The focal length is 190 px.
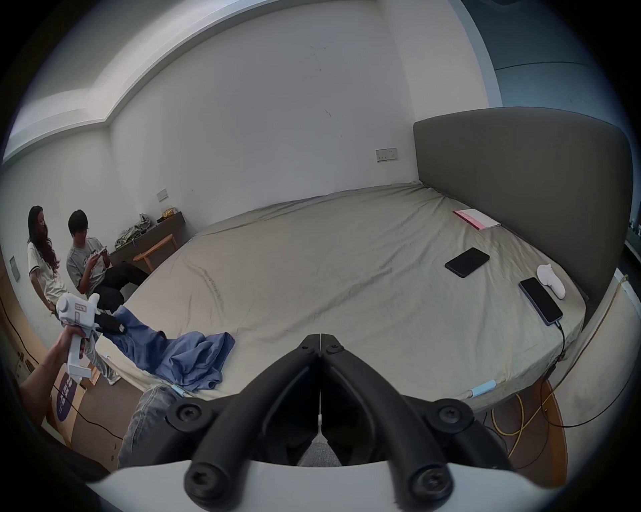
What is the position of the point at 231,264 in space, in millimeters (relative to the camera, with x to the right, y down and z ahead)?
(-392, 35, 779)

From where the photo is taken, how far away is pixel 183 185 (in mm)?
1444

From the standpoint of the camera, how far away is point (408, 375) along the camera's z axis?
0.874 feet

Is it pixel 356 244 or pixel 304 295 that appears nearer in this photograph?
pixel 304 295

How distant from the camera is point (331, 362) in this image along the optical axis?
0.077 meters

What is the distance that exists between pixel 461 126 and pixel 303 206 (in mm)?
1095

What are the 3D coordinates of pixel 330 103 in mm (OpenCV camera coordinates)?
(70, -1142, 1112)

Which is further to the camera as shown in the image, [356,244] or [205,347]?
[356,244]

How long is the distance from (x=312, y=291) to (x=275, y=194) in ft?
3.962

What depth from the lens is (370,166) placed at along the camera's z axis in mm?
1354

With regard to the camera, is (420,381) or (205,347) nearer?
(420,381)

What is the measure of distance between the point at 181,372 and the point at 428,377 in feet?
1.705

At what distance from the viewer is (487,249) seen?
1.577 feet

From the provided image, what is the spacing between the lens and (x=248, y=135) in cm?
124.3

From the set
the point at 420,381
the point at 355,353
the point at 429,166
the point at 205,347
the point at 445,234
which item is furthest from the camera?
the point at 429,166

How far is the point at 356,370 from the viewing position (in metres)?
0.070

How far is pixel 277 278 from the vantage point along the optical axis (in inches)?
24.04

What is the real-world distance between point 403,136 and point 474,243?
3.710 feet

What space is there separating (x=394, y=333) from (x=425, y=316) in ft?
0.282

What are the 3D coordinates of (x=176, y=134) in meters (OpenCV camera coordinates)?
(-1.343, -1.140, 1.178)

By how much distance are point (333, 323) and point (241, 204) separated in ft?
4.863

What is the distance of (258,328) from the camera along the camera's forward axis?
17.09 inches

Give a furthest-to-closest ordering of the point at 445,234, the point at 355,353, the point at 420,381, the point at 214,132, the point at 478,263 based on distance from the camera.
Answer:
the point at 214,132 → the point at 445,234 → the point at 478,263 → the point at 355,353 → the point at 420,381
